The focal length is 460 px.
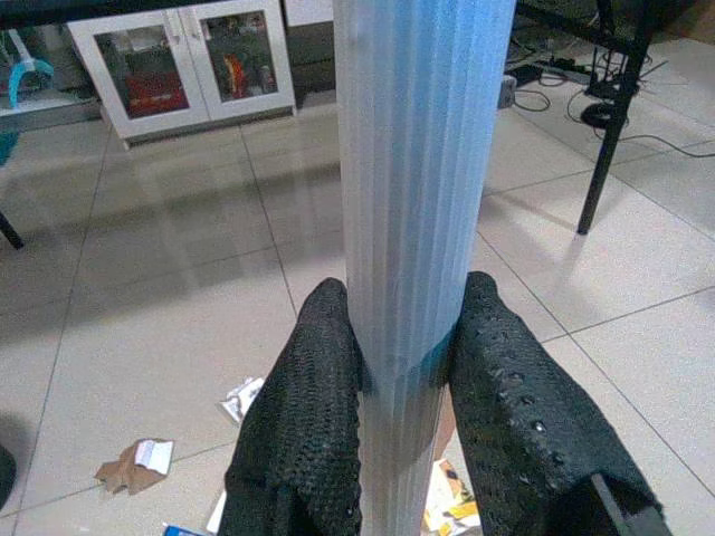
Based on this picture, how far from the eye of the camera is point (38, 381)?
3.064 feet

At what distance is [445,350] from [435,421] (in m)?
0.025

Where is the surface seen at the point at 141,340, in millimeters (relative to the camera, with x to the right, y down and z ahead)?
(-493, 157, 997)

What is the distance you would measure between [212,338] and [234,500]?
0.994 meters

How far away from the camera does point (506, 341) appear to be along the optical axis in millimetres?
70

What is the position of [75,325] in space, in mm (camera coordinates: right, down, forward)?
(-669, 130, 1040)

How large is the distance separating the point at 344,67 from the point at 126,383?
1017 millimetres

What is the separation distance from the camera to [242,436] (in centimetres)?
6.1

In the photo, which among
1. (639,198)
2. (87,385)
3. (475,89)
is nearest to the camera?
(475,89)

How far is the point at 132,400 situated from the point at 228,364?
19.4 cm

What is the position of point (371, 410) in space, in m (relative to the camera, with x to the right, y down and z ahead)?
(0.002, 0.029, 0.092)

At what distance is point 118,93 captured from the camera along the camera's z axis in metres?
1.538

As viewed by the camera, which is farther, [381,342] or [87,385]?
[87,385]

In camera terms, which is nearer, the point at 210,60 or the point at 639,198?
the point at 639,198

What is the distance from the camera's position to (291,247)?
1206mm

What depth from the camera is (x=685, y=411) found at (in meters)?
0.822

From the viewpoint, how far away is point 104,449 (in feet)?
2.686

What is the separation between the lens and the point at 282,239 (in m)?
1.231

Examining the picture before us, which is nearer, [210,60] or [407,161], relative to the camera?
[407,161]

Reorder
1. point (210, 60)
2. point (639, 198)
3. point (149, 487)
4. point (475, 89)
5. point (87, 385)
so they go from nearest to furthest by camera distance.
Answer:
point (475, 89)
point (149, 487)
point (87, 385)
point (639, 198)
point (210, 60)

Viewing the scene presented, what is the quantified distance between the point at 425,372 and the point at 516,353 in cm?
2.0

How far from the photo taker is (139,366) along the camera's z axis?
0.946m

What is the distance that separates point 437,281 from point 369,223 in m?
0.014
